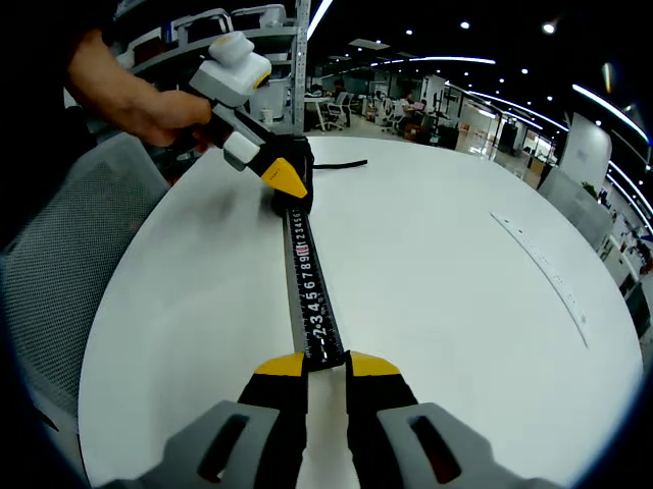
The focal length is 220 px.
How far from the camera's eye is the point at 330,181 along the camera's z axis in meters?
0.327

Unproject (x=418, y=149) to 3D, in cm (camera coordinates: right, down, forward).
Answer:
(27.2, -31.6, 57.5)

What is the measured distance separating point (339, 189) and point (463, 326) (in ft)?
0.790

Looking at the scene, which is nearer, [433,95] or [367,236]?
[367,236]

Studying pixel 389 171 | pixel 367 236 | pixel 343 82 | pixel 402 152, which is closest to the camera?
pixel 367 236

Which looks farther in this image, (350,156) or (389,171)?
(350,156)

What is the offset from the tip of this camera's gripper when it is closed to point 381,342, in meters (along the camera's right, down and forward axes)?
(0.032, 0.003, 0.016)

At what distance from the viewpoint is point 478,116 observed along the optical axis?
12.637ft

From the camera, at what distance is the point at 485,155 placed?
3.911m

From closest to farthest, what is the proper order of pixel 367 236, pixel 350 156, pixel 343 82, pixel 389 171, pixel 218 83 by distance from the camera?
pixel 218 83 < pixel 367 236 < pixel 389 171 < pixel 350 156 < pixel 343 82

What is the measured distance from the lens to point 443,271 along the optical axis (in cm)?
19.6

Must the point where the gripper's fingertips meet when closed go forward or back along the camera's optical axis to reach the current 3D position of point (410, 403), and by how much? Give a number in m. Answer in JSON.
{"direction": "back", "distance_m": 0.066}

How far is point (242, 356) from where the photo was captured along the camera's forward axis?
0.126m

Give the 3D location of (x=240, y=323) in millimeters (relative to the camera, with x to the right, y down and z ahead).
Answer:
(-67, 54, 144)

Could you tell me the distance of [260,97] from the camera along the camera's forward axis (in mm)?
933

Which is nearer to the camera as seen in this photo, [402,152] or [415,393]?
[415,393]

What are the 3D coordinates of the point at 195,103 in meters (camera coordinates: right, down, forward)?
(-0.121, -0.132, 0.130)

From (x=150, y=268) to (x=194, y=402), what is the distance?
15.3 cm

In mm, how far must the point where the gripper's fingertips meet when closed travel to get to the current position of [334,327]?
15

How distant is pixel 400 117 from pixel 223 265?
5.212 metres

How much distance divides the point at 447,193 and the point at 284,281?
1.072 feet

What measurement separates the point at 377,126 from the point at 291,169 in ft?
17.483

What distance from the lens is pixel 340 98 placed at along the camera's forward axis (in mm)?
3552

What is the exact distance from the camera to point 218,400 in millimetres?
99

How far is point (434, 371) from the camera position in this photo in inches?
4.84

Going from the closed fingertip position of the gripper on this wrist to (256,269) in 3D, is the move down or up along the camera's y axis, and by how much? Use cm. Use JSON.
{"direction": "up", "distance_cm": 4.5}
